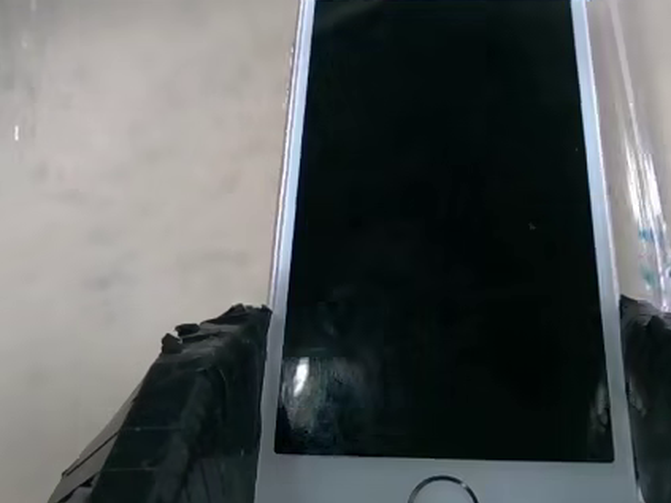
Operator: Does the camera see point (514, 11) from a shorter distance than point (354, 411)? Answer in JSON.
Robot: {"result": false}
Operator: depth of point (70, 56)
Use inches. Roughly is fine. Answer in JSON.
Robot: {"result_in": 6}
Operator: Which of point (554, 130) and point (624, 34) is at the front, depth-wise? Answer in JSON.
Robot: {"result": "point (554, 130)"}
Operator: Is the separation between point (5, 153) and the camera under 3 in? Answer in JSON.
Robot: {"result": false}
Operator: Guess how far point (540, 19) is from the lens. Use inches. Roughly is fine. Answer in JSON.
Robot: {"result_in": 5}
